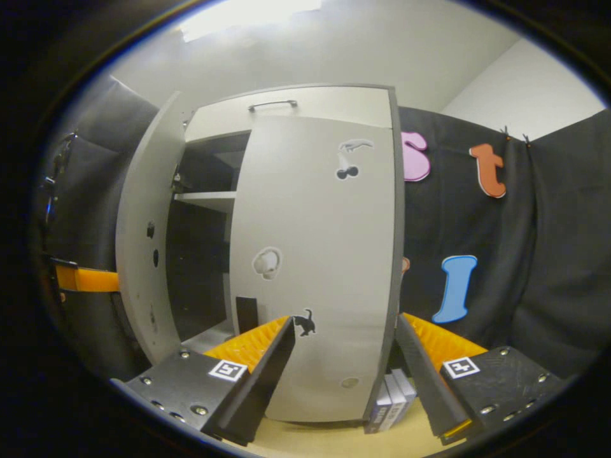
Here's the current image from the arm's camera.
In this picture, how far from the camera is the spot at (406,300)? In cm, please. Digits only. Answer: 61.2
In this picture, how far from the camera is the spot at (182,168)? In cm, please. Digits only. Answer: 43.3
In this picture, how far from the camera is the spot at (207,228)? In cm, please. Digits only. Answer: 59.1
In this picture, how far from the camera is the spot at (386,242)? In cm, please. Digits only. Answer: 30.7
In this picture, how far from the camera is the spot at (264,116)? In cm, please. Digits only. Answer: 37.3
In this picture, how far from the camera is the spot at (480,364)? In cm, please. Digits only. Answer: 4.4
